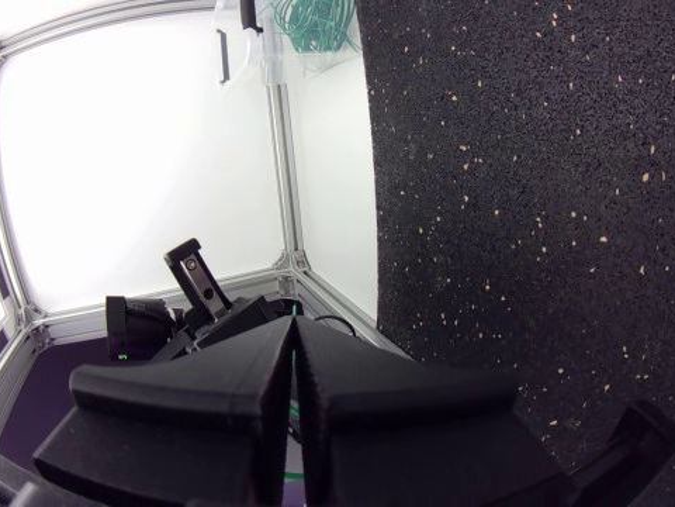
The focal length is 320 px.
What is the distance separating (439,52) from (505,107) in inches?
3.84

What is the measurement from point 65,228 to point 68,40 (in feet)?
1.531

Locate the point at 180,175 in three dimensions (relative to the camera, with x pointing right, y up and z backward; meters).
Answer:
(-0.358, 0.179, -0.657)

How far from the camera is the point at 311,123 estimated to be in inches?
23.96

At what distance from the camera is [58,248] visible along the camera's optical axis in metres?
0.548

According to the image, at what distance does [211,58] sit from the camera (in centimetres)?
60.5

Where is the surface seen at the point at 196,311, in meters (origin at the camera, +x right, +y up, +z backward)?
(-0.082, -0.035, -0.172)

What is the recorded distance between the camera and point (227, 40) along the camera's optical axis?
50.2 cm

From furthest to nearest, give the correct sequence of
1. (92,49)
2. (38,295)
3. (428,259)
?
(38,295)
(92,49)
(428,259)

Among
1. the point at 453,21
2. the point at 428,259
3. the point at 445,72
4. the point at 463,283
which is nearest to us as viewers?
the point at 453,21

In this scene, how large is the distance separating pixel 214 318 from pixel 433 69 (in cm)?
30.8

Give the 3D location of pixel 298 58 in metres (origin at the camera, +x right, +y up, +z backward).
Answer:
(-0.047, 0.273, -0.387)

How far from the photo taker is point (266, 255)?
81.5cm

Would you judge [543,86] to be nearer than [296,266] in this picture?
Yes

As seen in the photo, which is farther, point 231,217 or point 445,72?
point 231,217

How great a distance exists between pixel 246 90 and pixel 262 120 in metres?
0.084

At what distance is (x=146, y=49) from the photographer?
1.719 ft

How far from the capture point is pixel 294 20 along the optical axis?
34.6 cm

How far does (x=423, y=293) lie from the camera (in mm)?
396

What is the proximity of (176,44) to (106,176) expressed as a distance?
1.157 feet

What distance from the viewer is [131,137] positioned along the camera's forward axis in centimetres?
57.5

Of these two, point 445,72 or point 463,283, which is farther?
point 463,283

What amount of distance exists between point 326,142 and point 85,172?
550 millimetres
